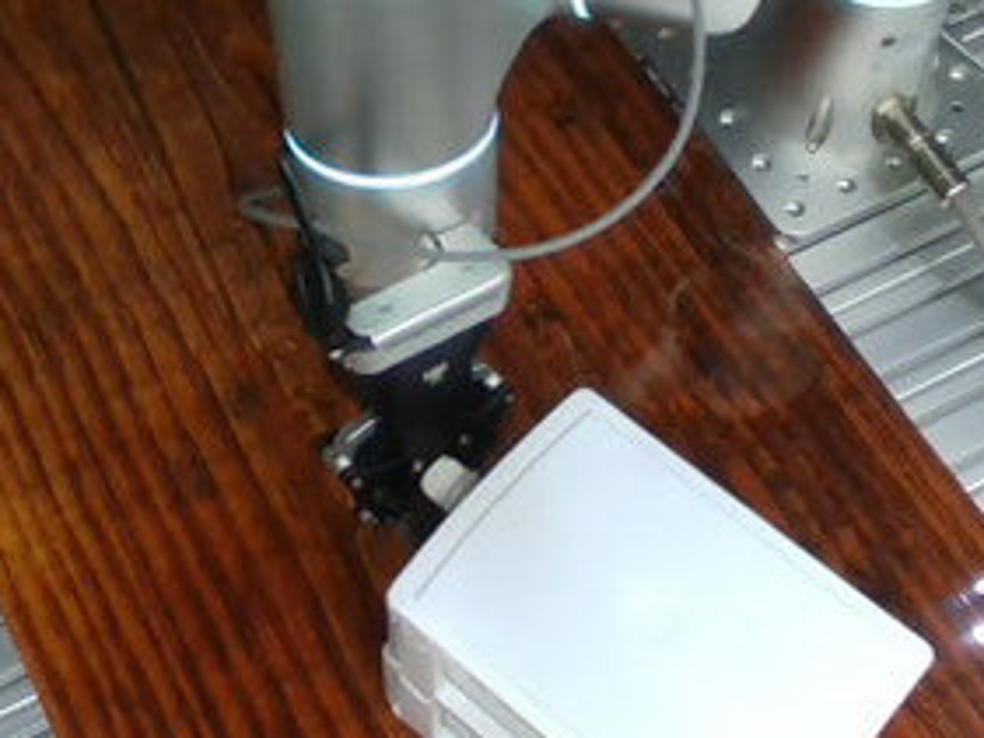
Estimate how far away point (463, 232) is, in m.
0.76
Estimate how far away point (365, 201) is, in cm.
74.1
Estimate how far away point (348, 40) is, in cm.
66.7
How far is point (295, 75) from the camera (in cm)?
70.1
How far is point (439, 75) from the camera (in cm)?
68.6
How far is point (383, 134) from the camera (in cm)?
70.4
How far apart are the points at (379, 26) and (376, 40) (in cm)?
0.7
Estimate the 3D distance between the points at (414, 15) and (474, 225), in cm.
13.4
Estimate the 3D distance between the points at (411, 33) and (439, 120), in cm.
5.1
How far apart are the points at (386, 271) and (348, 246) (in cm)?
2.2
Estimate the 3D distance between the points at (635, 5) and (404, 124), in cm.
13.4
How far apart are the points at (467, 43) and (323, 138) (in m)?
0.08
